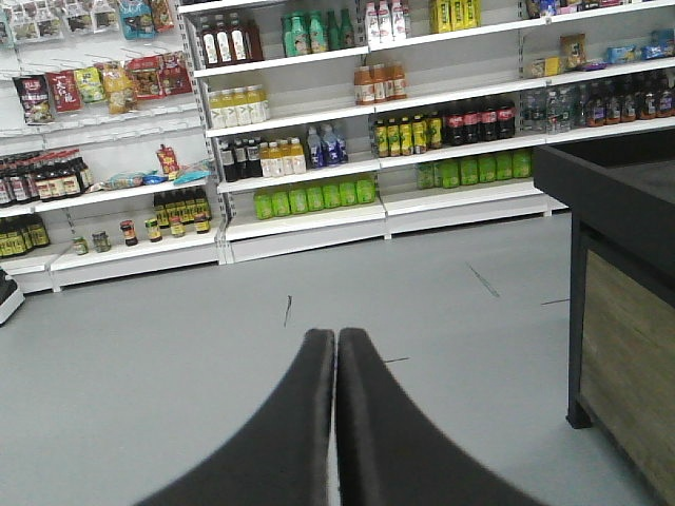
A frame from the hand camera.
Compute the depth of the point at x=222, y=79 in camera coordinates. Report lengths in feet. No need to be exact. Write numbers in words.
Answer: ten feet
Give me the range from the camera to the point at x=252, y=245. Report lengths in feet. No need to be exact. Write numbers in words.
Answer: nine feet
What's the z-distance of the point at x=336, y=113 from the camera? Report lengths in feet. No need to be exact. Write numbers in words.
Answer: nine feet
